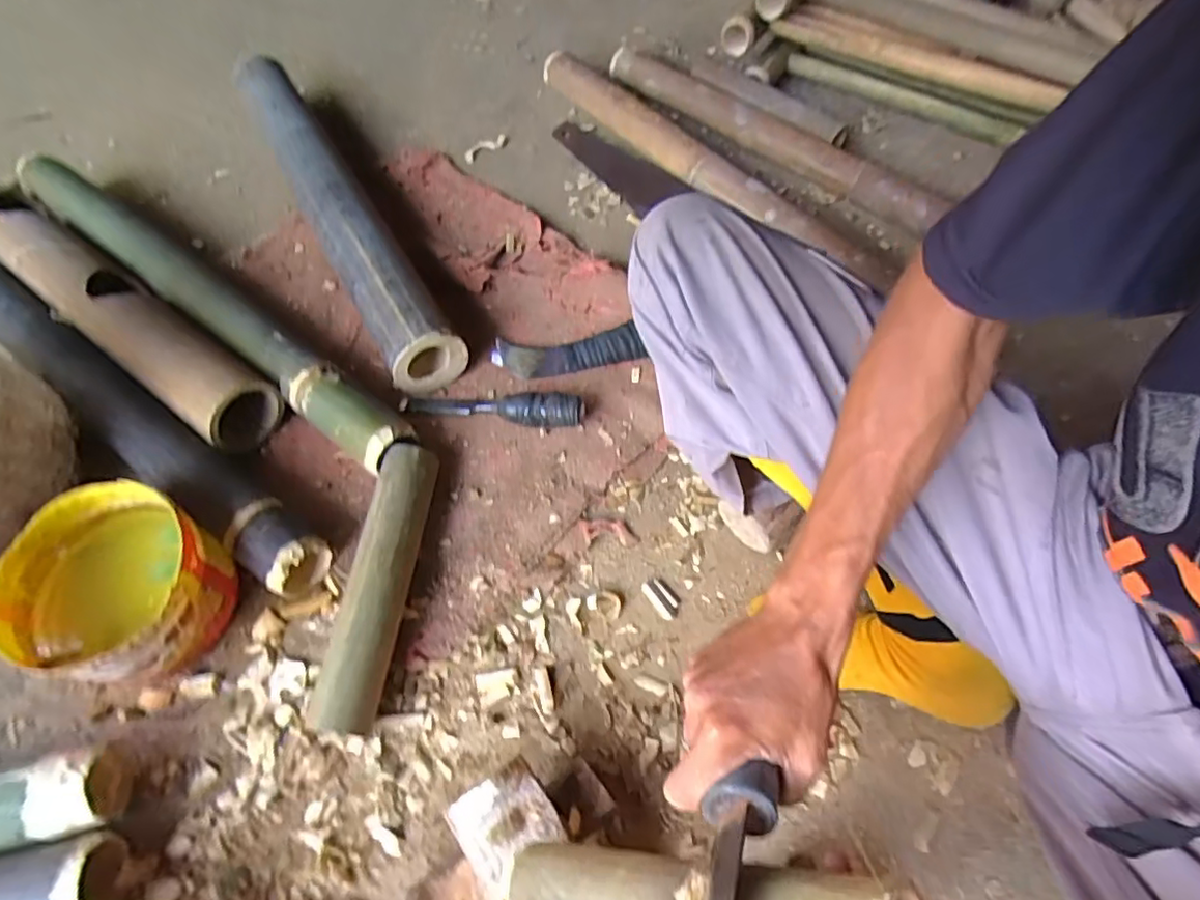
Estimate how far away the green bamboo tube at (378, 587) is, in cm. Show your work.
Edges: (420, 446), (334, 732)
Actual size ≈ 26.9 cm
Apparent size = √((420 - 334)² + (732 - 446)²) = 299 px
Focal length ≈ 640 px
Distance from the camera = focal length · actual size / apparent size = 640 · 26.9 / 299 = 57.6 cm
